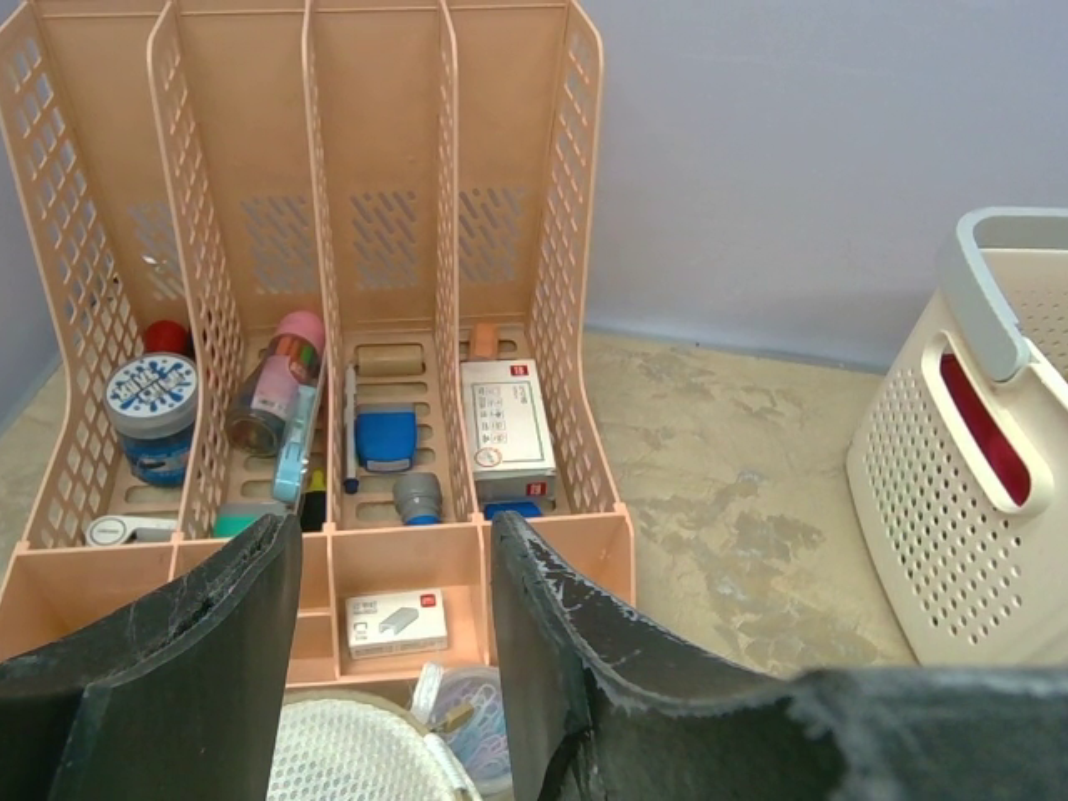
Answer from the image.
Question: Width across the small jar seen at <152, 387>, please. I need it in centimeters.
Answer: A gripper closing on the small jar seen at <152, 387> needs an opening of about 5.3 cm.

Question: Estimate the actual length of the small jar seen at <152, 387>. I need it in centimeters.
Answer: Physically, the small jar seen at <152, 387> is about 8.8 cm in length.

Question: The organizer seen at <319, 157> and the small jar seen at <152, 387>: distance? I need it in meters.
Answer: distance from the organizer seen at <319, 157> to the small jar seen at <152, 387> is roughly 0.184 m

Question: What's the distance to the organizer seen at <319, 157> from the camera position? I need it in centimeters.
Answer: The estimated depth of the organizer seen at <319, 157> from the camera is 42.8 cm.

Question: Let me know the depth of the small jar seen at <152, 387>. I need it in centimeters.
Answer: In this image, the depth of the small jar seen at <152, 387> is roughly 47.0 cm.

